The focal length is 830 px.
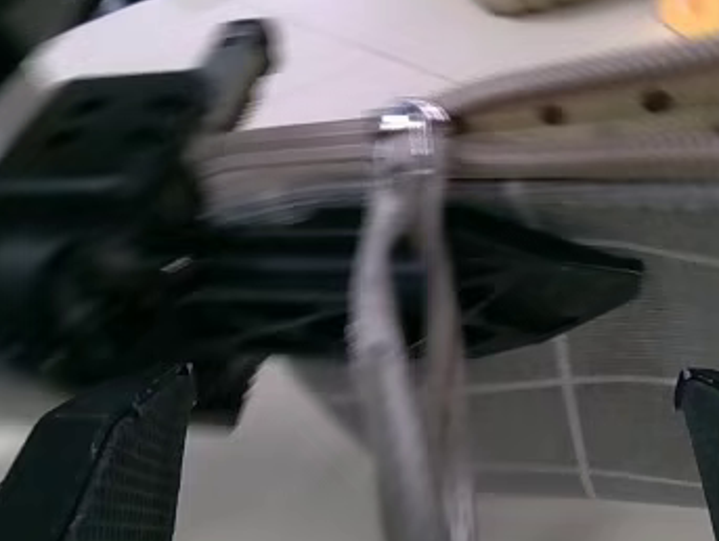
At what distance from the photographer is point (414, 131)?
12.0cm

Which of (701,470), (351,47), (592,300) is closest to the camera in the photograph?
(701,470)

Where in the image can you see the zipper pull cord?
[414,391]

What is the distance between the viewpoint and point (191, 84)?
0.15 m

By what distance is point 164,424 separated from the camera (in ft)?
0.29

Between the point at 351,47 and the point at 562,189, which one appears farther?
the point at 351,47

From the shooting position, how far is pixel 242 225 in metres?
0.14

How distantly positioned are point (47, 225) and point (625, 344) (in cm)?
9.9

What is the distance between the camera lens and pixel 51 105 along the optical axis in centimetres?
14.8

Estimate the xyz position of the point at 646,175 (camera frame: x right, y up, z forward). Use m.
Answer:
(0.042, 0.014, 0.122)

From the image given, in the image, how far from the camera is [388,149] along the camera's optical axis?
120 millimetres

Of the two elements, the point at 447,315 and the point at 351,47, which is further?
the point at 351,47

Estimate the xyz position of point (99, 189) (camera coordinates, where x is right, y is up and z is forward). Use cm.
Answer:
(-3.9, 1.2, 12.5)

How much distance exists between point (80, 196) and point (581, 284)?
0.259ft

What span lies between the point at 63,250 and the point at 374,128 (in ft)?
0.16

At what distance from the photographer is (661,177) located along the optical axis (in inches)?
4.79

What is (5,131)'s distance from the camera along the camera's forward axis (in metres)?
0.14
